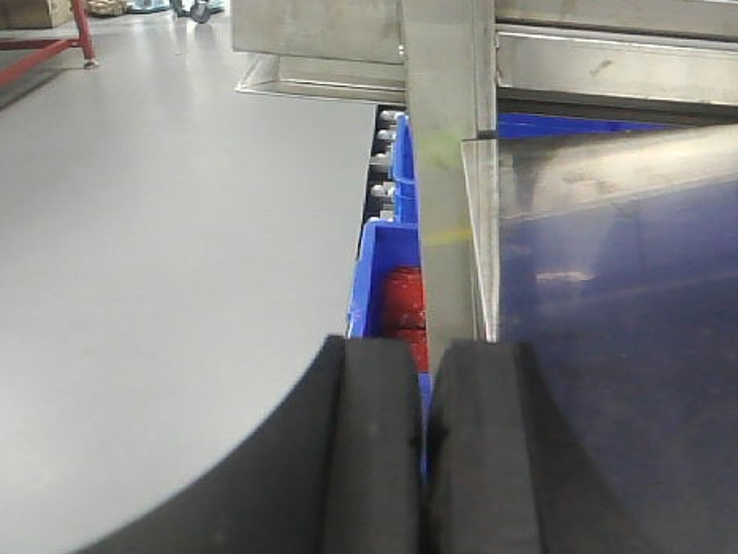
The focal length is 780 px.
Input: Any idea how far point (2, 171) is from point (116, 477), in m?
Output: Just about 1.577 m.
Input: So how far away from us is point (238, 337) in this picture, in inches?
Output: 65.8 in or so.
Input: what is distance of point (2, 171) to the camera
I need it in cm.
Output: 256.6 cm from the camera.
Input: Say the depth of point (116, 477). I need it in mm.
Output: Approximately 1357 mm.
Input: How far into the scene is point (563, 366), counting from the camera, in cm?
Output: Point (563, 366) sits about 33.3 cm away.
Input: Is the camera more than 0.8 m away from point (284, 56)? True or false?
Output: False
